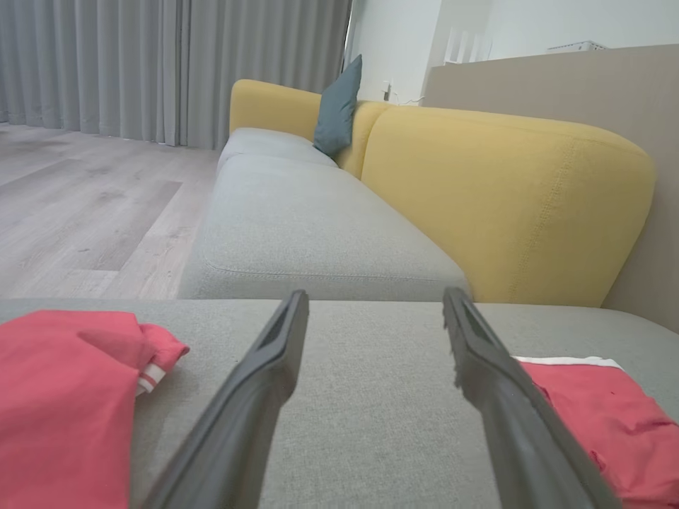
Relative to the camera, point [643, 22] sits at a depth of 955 mm.
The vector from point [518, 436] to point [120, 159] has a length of 2989 mm.
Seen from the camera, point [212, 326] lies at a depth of 368 mm.
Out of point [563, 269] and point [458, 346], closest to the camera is point [458, 346].
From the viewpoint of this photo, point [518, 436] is 57 mm away.
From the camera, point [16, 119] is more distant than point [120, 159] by 506 mm.
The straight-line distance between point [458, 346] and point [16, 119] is 4162 mm.
